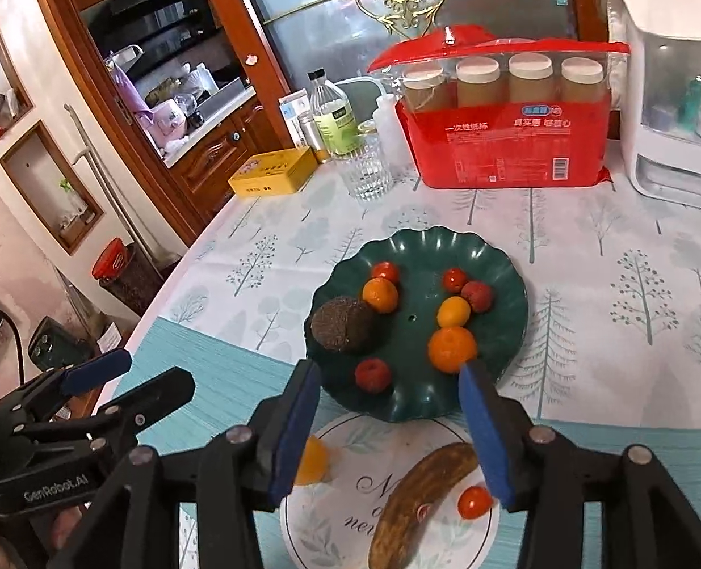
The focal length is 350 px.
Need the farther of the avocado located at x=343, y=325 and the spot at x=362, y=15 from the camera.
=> The spot at x=362, y=15.
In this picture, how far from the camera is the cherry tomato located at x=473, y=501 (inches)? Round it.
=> 9 inches.
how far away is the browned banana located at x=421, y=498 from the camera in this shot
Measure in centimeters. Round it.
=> 23 centimeters.
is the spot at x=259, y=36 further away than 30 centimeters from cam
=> Yes.
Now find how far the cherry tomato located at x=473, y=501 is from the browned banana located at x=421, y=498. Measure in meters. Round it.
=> 0.04 meters.
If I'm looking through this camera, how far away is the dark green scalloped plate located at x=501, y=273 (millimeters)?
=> 349 millimeters.
